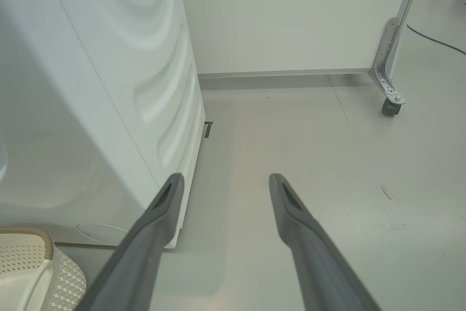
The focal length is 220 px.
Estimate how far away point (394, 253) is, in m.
0.42
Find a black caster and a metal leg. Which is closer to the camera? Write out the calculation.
Black caster: at (390, 108), depth ≈ 65.3 cm
Metal leg: at (380, 70), depth ≈ 72.8 cm
Compare the depths: 65.3 < 72.8
Closer to the camera: black caster
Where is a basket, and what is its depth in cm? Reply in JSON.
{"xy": [7, 278], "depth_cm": 47.0}
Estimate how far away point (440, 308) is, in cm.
34.8
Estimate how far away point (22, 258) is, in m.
0.44
